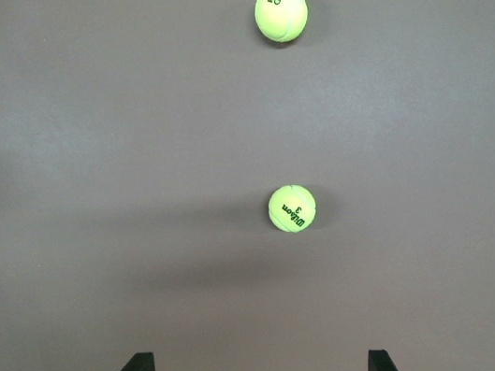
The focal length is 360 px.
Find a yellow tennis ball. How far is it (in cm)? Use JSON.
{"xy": [280, 19], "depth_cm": 45.2}
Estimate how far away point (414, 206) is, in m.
0.55
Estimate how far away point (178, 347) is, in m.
0.62
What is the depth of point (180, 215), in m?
0.57
